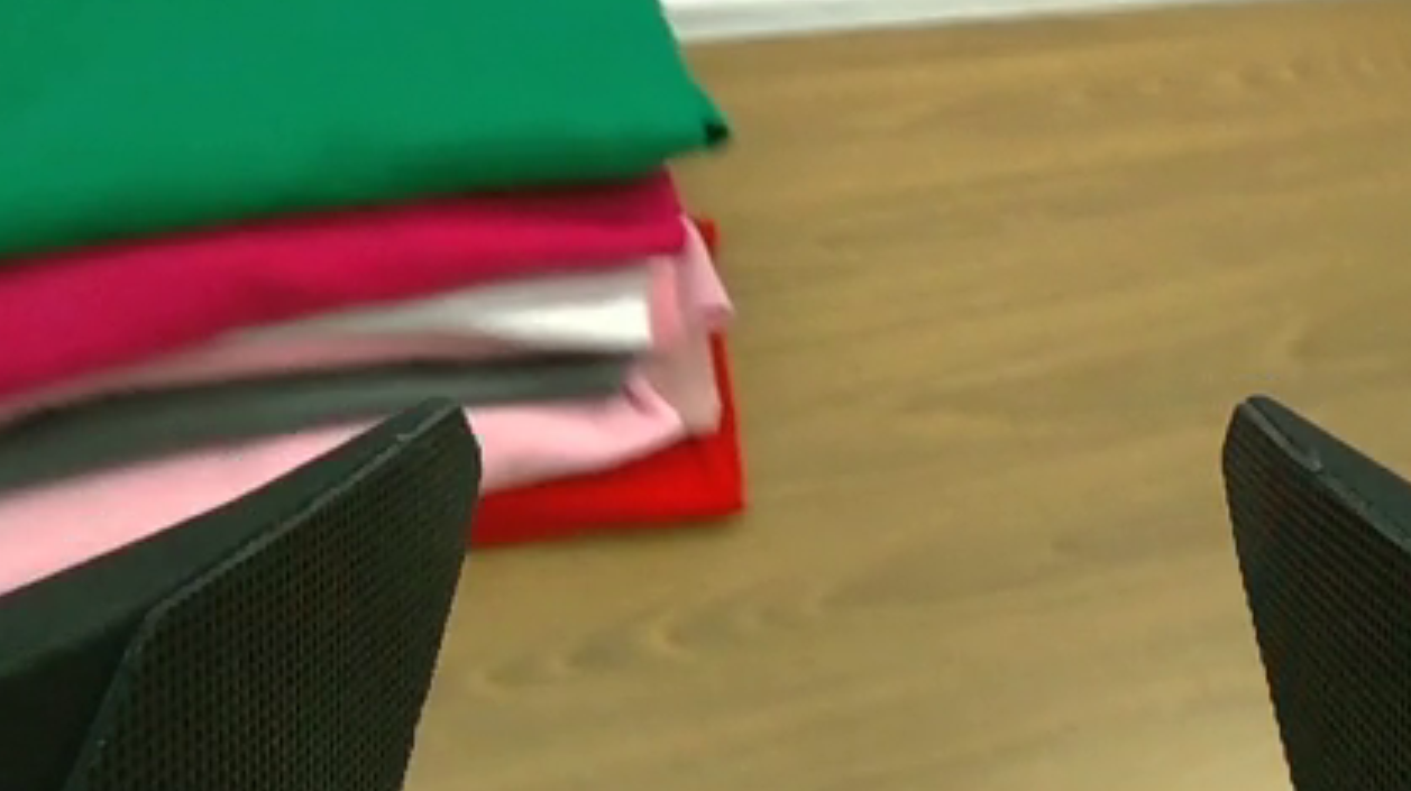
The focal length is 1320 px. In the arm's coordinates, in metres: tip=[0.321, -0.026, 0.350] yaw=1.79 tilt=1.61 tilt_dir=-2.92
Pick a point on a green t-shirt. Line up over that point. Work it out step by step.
Green t-shirt: pixel (136, 62)
Going straight down, the gripper lands: below the picture
Offset right in the picture ≈ -0.211 m
Offset up in the picture ≈ 0.233 m
Picture right, in the arm's axes = (cos(yaw), sin(yaw)) = (cos(1.79), sin(1.79)) = (-0.217, 0.976)
Picture up, in the arm's axes = (-sin(yaw), cos(yaw)) = (-0.976, -0.217)
Move = offset right × picture right + offset up × picture up = -0.211 × (-0.217, 0.976) + 0.233 × (-0.976, -0.217) = (-0.182, -0.256) m
Goal = tip + move = (0.321, -0.026) + (-0.182, -0.256) = (0.139, -0.282) m
Length of the move = √((-0.182)² + (-0.256)²) = 0.314 m
Lined up to begin with (within 0.02 m)? 0.314 ≥ 0.02, so no
